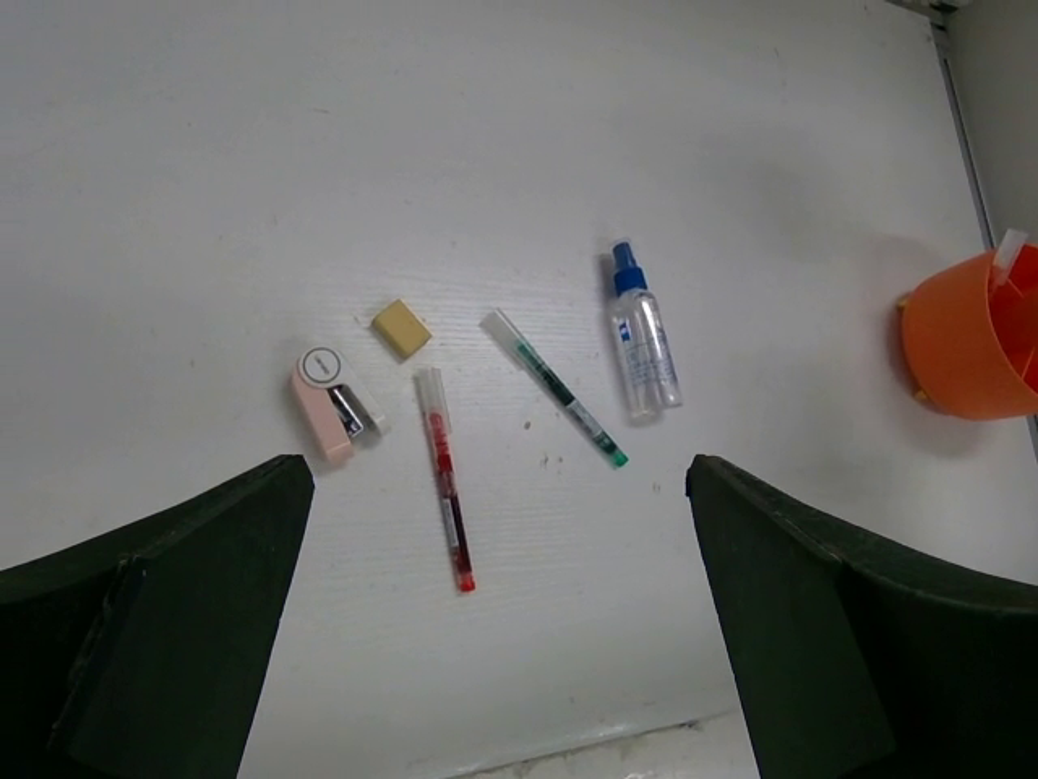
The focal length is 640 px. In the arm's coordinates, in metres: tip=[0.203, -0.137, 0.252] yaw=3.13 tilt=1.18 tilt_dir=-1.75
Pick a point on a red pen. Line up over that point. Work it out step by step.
Red pen: at (445, 500)
Spot straight below the gripper: (359, 527)
Offset right in the picture: about 0.051 m
Offset up in the picture: about 0.018 m
Picture right, in the arm's axes = (cos(yaw), sin(yaw)) = (cos(3.13), sin(3.13)) = (-1.000, 0.012)
Picture up, in the arm's axes = (-sin(yaw), cos(yaw)) = (-0.012, -1.000)
Move = offset right * picture right + offset up * picture up = 0.051 * (-1.000, 0.012) + 0.018 * (-0.012, -1.000) = (-0.051, -0.017) m
Goal = tip + move = (0.203, -0.137) + (-0.051, -0.017) = (0.152, -0.154) m
Distance to move = sqrt((-0.051)^2 + (-0.017)^2) = 0.054 m
Lined up before the move (within 0.02 m)? 0.054 >= 0.02, so no
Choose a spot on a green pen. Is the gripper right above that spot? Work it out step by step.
Green pen: at (561, 391)
Spot straight below the gripper: (359, 527)
Offset right in the picture: about 0.131 m
Offset up in the picture: about 0.094 m
Picture right, in the arm's axes = (cos(yaw), sin(yaw)) = (cos(3.13), sin(3.13)) = (-1.000, 0.012)
Picture up, in the arm's axes = (-sin(yaw), cos(yaw)) = (-0.012, -1.000)
Move = offset right * picture right + offset up * picture up = 0.131 * (-1.000, 0.012) + 0.094 * (-0.012, -1.000) = (-0.132, -0.092) m
Goal = tip + move = (0.203, -0.137) + (-0.132, -0.092) = (0.071, -0.229) m
Distance to move = sqrt((-0.132)^2 + (-0.092)^2) = 0.161 m
Lined up (within 0.02 m)? 0.161 >= 0.02, so no
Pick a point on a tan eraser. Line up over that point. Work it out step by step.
Tan eraser: at (399, 327)
Spot straight below the gripper: (359, 527)
Offset right in the picture: about 0.017 m
Offset up in the picture: about 0.123 m
Picture right, in the arm's axes = (cos(yaw), sin(yaw)) = (cos(3.13), sin(3.13)) = (-1.000, 0.012)
Picture up, in the arm's axes = (-sin(yaw), cos(yaw)) = (-0.012, -1.000)
Move = offset right * picture right + offset up * picture up = 0.017 * (-1.000, 0.012) + 0.123 * (-0.012, -1.000) = (-0.018, -0.123) m
Goal = tip + move = (0.203, -0.137) + (-0.018, -0.123) = (0.185, -0.260) m
Distance to move = sqrt((-0.018)^2 + (-0.123)^2) = 0.124 m
Lined up before the move (within 0.02 m)? 0.124 >= 0.02, so no
